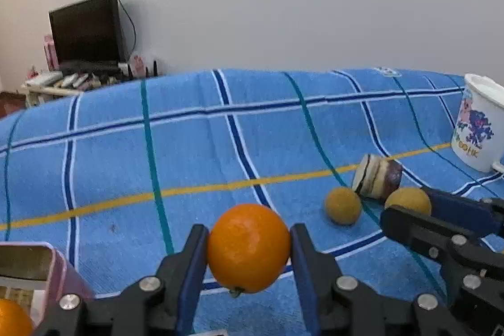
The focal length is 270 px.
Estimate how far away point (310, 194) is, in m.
0.219
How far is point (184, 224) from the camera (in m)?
0.186
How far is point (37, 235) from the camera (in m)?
0.169
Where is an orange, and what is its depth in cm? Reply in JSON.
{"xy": [250, 241], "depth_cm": 10.3}
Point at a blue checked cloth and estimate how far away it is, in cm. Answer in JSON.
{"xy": [103, 174], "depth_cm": 20.2}
